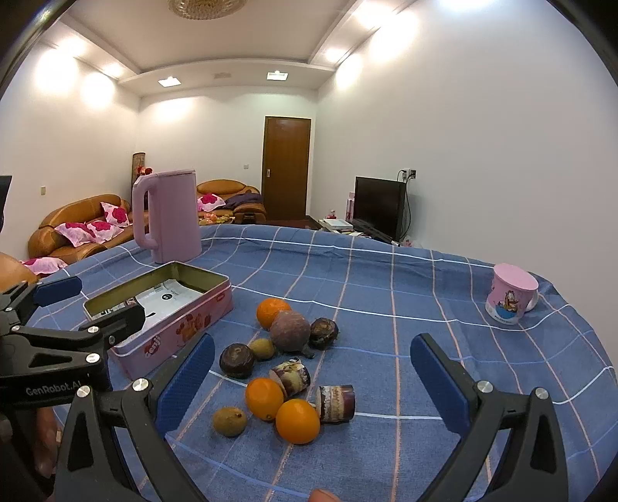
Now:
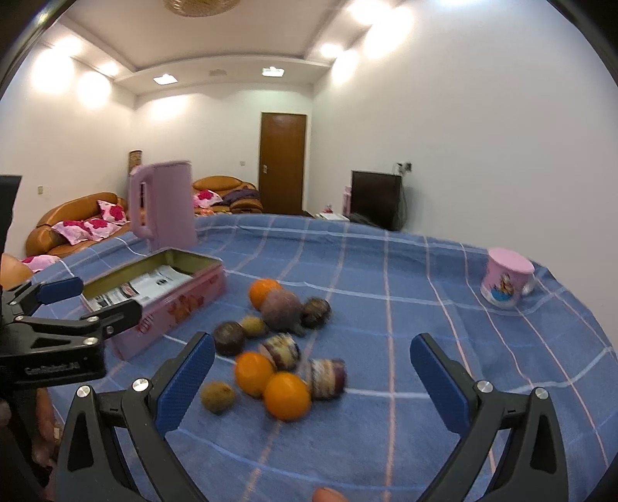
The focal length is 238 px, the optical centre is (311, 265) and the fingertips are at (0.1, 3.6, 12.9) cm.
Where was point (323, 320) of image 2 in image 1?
[331, 341]
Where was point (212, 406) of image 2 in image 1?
[224, 431]
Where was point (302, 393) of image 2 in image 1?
[311, 417]
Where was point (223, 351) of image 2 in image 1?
[233, 374]
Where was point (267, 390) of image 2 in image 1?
[278, 414]
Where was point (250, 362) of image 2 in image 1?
[260, 386]
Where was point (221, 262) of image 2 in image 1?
[228, 279]
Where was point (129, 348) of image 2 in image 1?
[137, 368]
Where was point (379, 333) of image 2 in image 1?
[385, 353]
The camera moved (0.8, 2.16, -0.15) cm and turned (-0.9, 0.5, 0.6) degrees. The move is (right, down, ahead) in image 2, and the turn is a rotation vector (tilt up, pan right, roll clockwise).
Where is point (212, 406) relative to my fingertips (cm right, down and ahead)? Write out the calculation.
Same point in image 1: (224, 431)
Lens distortion: too large to triangulate
Estimated depth ≈ 15.1 cm
Right of the camera ≈ -7.8 cm
Down from the camera ≈ 11.1 cm
Offset = (right, down, depth) − fingertips = (-7.8, 11.1, 15.1) − (0.1, 3.6, 12.9) = (-7.9, 7.5, 2.2) cm
If I closed now, would that point be between the fingertips? no
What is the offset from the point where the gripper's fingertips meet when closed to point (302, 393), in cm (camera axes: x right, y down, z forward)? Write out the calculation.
Same point in image 1: (311, 417)
Lens distortion: too large to triangulate
Estimated depth ≈ 15.8 cm
Right of the camera ≈ -0.7 cm
Down from the camera ≈ 9.5 cm
Offset = (right, down, depth) − fingertips = (-0.7, 9.5, 15.8) − (0.1, 3.6, 12.9) = (-0.8, 5.9, 2.9) cm
If I closed now, would that point be between the fingertips? no
